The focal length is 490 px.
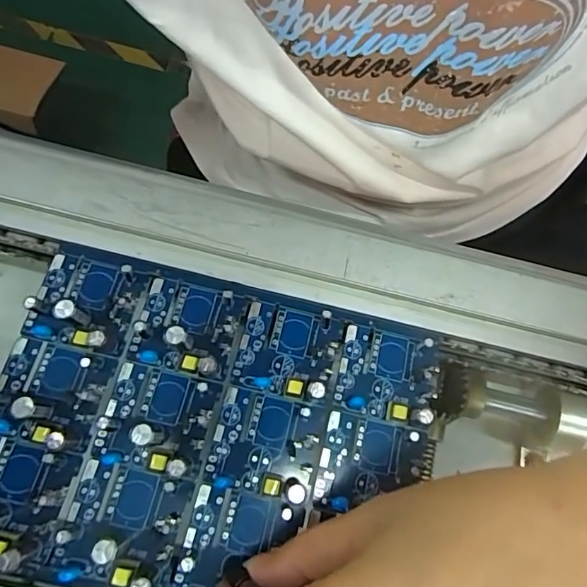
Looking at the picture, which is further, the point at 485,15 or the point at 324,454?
the point at 324,454

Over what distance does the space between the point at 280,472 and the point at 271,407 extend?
28 mm

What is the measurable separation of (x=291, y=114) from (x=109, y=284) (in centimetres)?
13.4

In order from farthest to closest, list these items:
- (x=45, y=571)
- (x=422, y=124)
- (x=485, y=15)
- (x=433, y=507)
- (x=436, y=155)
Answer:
1. (x=436, y=155)
2. (x=422, y=124)
3. (x=45, y=571)
4. (x=485, y=15)
5. (x=433, y=507)

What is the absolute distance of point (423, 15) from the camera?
7.80 inches

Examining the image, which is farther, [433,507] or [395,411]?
[395,411]

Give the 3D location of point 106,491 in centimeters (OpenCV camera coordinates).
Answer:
(-7.8, 8.2, 21.9)

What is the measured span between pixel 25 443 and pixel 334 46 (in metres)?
0.223

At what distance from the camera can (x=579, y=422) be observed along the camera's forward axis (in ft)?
0.971

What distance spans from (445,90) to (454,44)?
24mm

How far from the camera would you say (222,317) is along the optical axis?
24.2 cm

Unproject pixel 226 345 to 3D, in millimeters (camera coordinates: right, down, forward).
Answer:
(-31, 24, 238)

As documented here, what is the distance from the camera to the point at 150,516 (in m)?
0.217

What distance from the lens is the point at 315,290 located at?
0.241 m

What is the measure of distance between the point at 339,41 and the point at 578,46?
4.28 inches

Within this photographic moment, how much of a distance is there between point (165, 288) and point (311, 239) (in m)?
0.075

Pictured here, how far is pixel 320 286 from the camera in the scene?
241 millimetres

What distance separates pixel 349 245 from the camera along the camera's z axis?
9.57 inches

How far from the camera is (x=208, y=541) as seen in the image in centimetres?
21.5

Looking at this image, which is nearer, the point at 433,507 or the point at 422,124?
the point at 433,507

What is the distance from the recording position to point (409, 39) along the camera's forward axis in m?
0.210

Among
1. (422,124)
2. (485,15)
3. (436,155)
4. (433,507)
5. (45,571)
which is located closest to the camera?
(433,507)

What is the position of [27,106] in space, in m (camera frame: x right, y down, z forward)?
(-0.443, -0.316, 0.830)
